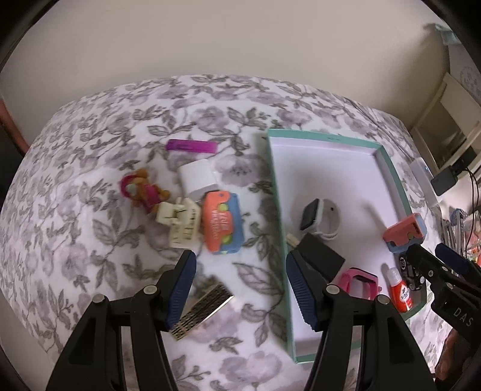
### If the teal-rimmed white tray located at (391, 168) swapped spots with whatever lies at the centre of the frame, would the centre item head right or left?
right

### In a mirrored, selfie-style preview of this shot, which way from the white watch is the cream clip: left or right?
right

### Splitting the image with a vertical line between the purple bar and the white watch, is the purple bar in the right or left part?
left

